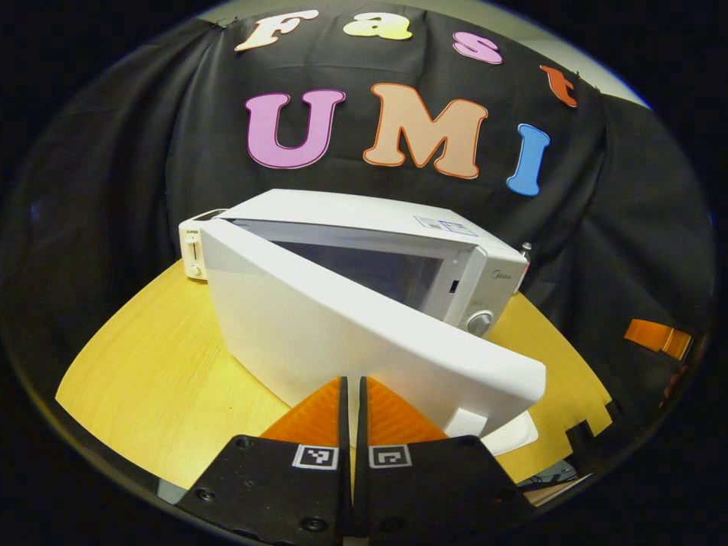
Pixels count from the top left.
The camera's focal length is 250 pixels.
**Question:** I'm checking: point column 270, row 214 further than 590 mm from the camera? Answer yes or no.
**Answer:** no

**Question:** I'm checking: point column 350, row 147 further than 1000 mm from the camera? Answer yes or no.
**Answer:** no

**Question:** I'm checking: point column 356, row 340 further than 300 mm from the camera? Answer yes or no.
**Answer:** no

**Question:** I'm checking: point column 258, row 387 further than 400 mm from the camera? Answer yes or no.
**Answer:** no

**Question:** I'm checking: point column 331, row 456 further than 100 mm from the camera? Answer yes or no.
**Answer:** no

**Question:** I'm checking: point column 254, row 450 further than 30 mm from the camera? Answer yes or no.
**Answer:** yes

